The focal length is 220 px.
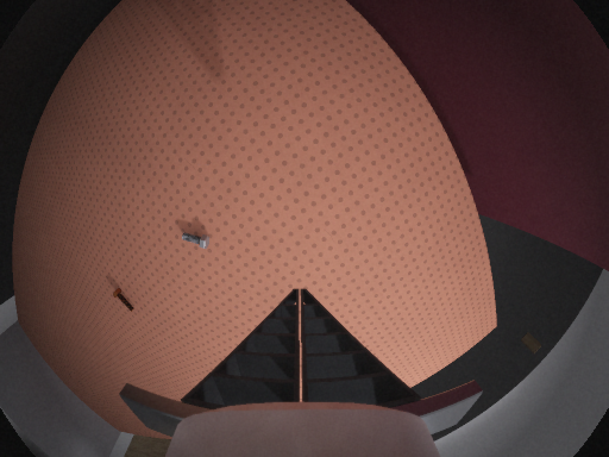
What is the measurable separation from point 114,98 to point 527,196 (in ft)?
2.36

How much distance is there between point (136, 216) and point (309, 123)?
0.670 ft

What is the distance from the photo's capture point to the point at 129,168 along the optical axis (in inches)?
6.95

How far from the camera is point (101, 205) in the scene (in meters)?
0.19

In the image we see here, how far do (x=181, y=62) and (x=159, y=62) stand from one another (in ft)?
0.10

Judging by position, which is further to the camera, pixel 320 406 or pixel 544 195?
pixel 544 195

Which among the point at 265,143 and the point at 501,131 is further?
the point at 501,131

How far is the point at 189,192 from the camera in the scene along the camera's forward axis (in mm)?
186

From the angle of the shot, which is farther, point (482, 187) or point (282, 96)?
point (482, 187)

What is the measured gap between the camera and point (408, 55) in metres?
0.38

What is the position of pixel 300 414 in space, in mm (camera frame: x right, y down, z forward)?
(-1, 28, 25)

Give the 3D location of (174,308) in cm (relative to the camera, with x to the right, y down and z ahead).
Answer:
(-15.9, 9.8, 22.3)

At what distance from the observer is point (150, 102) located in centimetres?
15.9

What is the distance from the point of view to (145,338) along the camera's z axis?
0.24 m

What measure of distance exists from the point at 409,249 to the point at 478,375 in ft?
8.06

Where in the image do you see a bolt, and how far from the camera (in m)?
(196, 239), 0.190 m

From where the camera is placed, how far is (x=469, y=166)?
18.07 inches

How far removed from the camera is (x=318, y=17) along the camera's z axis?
5.56 inches
